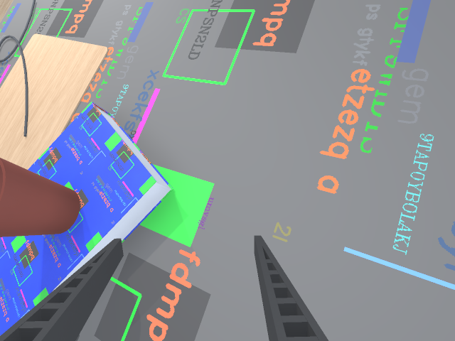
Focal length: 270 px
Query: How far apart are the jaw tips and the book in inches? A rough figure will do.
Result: 7
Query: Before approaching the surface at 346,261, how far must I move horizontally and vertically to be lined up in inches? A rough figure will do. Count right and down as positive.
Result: [+5, +2]
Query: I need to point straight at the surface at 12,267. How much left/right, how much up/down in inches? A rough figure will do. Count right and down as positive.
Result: [-9, +4]
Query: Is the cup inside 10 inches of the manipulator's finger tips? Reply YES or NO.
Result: YES
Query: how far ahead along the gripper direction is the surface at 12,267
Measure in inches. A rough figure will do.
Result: 6
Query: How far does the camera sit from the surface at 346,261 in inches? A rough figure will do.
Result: 9
